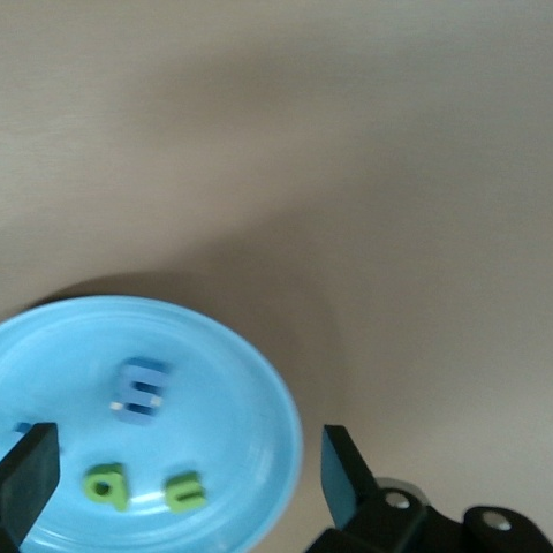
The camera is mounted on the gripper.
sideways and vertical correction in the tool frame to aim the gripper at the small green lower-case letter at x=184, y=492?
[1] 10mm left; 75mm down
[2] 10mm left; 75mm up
1
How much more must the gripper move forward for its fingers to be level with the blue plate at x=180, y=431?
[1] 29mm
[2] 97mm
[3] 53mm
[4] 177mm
2
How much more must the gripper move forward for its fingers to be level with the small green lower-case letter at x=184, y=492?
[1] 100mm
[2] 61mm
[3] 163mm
1
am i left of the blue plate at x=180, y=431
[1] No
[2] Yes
1
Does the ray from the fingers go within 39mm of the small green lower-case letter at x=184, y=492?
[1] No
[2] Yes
1
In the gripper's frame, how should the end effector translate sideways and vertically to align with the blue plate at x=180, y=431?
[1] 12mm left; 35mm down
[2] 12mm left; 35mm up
1
